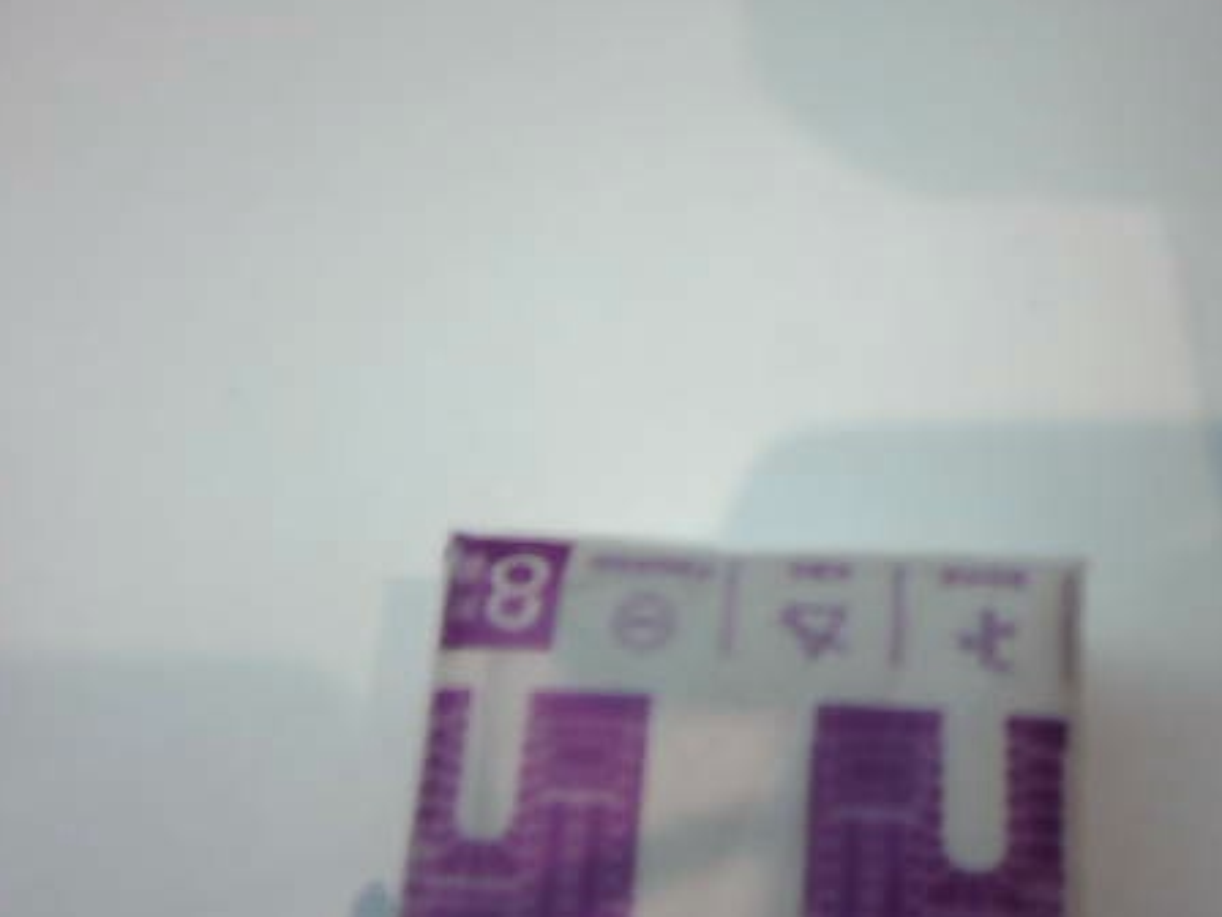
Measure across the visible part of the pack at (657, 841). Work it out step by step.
Physical span ~ 5.0 cm
Edges: (410, 841), (1073, 841)
Span in the image = 1073 - 410 = 663 px
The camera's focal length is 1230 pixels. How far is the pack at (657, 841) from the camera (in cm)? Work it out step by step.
Depth = focal length * physical span / span in the image = 1230 * 5.0 / 663 = 9.3 cm
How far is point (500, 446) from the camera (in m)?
0.135
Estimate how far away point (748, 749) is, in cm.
9.4
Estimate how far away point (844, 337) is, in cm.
13.6
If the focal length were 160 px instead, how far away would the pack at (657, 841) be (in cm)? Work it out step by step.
Depth = focal length * physical span / span in the image = 160 * 5.0 / 663 = 1.2 cm
